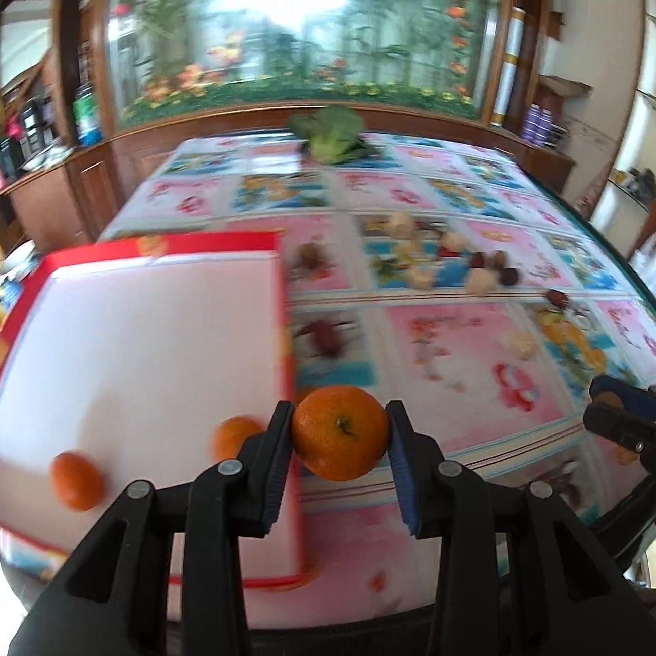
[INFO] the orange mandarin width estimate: 33 mm
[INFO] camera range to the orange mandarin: 94 mm
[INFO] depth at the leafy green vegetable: 420 mm
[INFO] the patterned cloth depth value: 206 mm
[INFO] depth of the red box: 197 mm
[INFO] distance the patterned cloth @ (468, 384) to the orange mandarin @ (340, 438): 145 mm
